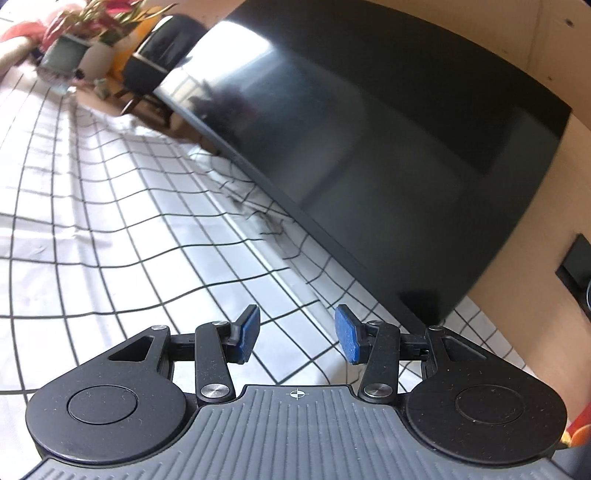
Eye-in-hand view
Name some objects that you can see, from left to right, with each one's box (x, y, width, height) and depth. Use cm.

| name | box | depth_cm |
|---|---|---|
| white checkered tablecloth | [0, 68, 525, 412] | 21.7 |
| black round speaker | [122, 14, 85, 82] | 52.0 |
| black flat-screen television | [157, 0, 413, 332] | 30.2 |

